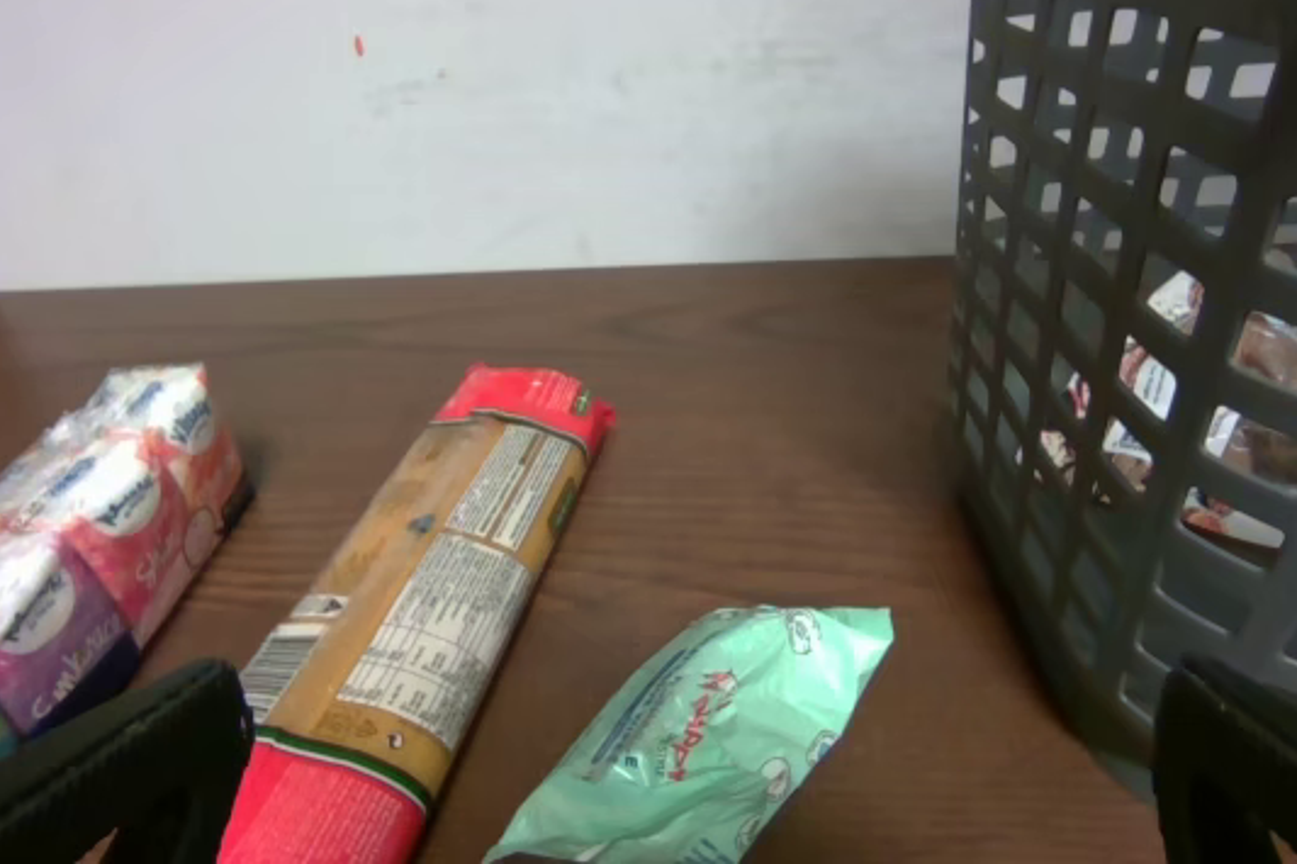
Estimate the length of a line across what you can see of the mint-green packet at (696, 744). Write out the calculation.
Real size ≈ 5.5 cm
Opposite edges: (626, 685), (775, 810)
Size in the image = sqrt((775 - 626)^2 + (810 - 685)^2) = 194 px
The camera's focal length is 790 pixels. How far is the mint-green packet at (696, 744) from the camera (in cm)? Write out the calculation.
Depth = focal length * real size / size in the image = 790 * 5.5 / 194 = 22.4 cm
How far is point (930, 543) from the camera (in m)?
0.348
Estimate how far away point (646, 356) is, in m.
0.499
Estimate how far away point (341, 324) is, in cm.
56.0
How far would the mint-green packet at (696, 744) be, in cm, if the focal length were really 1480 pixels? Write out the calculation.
Depth = focal length * real size / size in the image = 1480 * 5.5 / 194 = 42.0 cm
